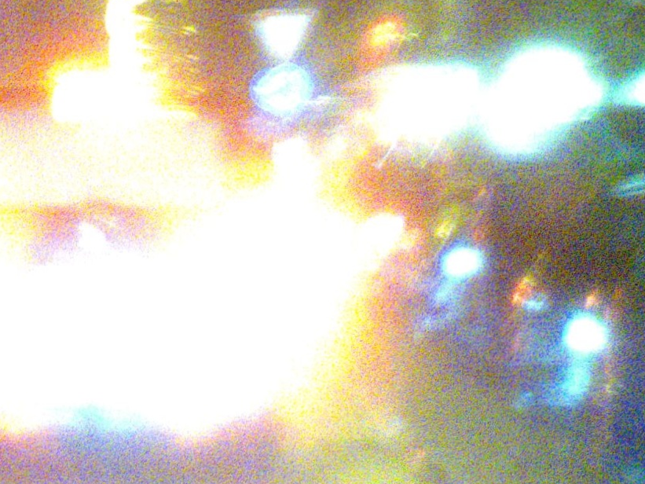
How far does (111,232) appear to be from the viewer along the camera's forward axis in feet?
42.5

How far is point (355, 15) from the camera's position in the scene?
37.5m

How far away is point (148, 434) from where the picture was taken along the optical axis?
12998 millimetres

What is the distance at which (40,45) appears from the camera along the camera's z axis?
1305cm

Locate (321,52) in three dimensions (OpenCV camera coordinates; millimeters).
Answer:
(-10, -2633, 37602)

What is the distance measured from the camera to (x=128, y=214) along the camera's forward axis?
1299 cm

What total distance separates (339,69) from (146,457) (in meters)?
24.9

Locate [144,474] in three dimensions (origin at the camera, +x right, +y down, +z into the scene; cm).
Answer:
(-86, 111, 1296)

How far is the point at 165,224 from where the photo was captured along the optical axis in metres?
13.0

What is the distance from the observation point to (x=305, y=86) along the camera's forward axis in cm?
3759

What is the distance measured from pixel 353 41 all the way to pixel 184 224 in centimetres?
2473

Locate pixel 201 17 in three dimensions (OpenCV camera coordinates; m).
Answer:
(-1.68, -3.11, 37.51)

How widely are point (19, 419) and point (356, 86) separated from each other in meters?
25.0

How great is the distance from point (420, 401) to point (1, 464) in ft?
16.8

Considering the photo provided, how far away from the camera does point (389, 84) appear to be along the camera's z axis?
3757 cm

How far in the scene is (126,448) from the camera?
13.0 metres

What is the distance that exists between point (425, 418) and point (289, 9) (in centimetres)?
2156
